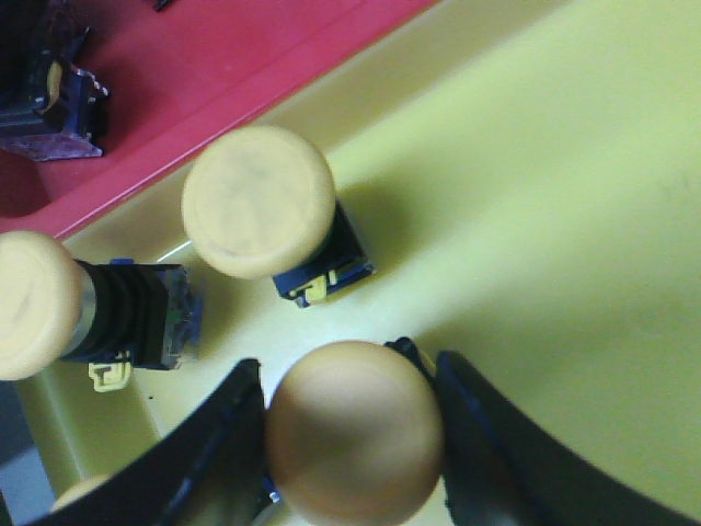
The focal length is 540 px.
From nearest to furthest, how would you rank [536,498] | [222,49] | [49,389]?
[536,498] < [49,389] < [222,49]

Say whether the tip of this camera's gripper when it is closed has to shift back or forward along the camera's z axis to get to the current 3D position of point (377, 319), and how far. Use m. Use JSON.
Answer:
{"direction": "forward", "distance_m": 0.079}

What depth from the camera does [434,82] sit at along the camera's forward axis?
0.205m

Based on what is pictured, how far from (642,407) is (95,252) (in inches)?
7.70

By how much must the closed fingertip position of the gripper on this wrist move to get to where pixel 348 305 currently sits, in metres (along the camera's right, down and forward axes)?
(-0.002, -0.012, 0.082)

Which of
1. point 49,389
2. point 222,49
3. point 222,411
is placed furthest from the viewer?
point 222,49

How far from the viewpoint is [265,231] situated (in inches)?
5.07

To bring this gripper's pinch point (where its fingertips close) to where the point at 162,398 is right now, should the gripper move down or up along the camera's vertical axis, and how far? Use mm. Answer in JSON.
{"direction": "down", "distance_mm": 24}

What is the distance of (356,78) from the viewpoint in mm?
190

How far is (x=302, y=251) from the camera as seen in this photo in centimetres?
12.9

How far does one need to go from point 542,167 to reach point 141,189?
142mm

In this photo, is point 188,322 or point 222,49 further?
point 222,49

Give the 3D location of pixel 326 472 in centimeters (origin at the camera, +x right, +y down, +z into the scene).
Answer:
(-0.4, 4.1, 10.0)

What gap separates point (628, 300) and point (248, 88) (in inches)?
5.80

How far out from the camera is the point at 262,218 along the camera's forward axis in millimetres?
129

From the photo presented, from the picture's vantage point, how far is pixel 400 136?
207 mm

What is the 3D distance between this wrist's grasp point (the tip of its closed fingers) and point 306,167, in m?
0.055

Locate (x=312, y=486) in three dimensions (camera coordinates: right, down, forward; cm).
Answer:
(-0.6, 4.3, 9.9)

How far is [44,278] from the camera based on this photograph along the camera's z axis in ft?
0.451

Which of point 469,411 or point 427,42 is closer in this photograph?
point 469,411

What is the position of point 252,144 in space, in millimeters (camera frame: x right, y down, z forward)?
(-23, -26, 133)

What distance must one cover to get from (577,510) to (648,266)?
14.1 cm

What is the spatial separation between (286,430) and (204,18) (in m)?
0.195

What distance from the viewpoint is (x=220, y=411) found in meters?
0.088

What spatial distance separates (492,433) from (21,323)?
0.387 feet

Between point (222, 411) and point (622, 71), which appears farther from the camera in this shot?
point (622, 71)

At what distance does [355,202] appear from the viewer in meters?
0.205
